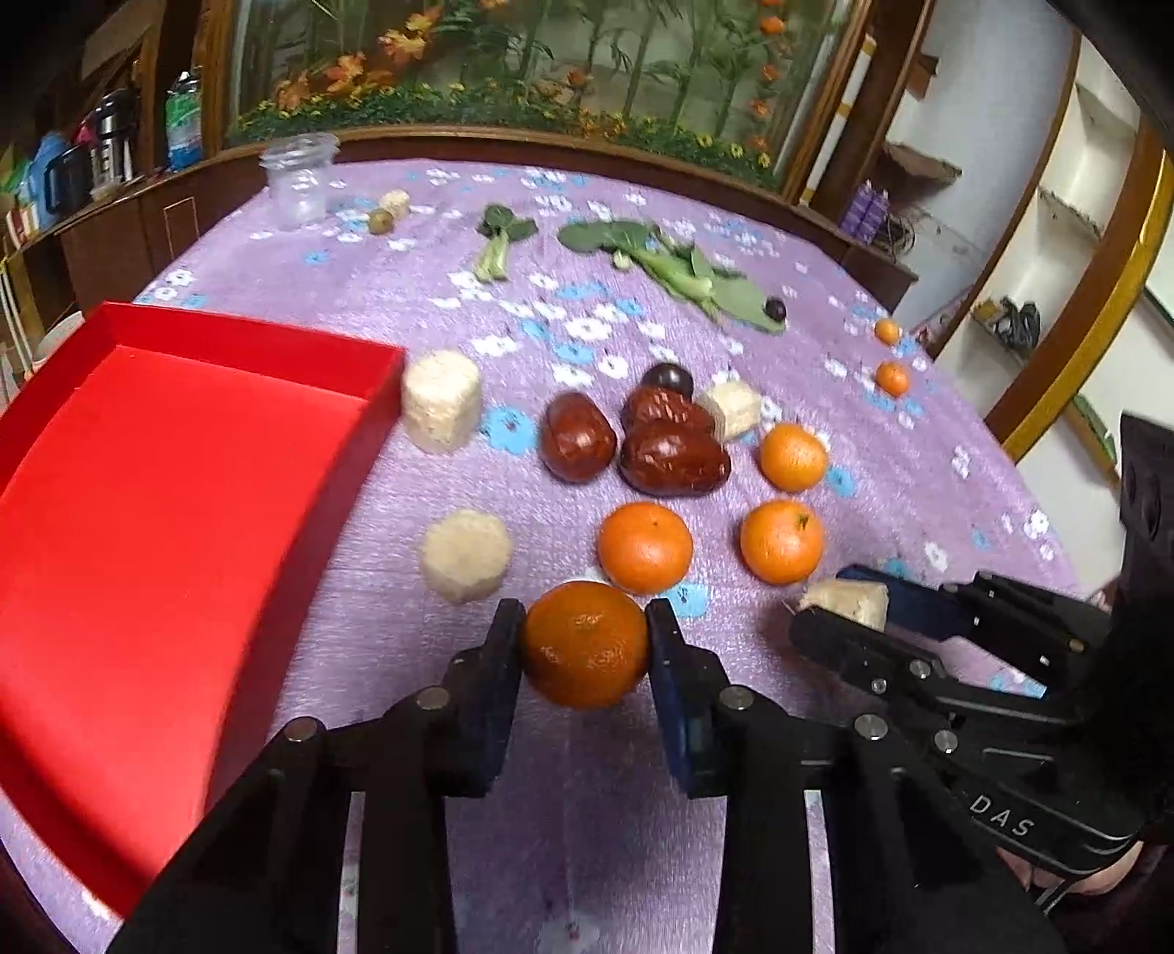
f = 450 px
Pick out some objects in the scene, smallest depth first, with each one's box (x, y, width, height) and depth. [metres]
brown red date: [619, 420, 112, 77]; 0.178 m
dark round fruit: [641, 363, 53, 37]; 0.221 m
clear plastic jar: [260, 133, 79, 97]; 0.260 m
green leafy vegetable: [473, 204, 65, 78]; 0.330 m
green leafy vegetable: [558, 220, 227, 113]; 0.348 m
purple bottle: [855, 191, 35, 53]; 1.058 m
purple bottle: [839, 180, 36, 56]; 1.064 m

